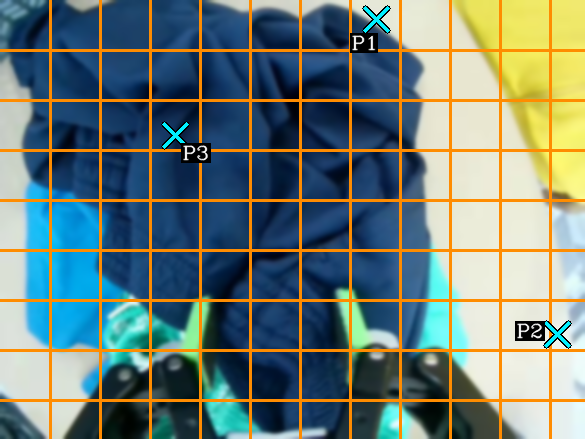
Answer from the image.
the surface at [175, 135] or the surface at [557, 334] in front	The surface at [175, 135]
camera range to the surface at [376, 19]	21.8 centimeters
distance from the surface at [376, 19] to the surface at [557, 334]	38.9 centimeters
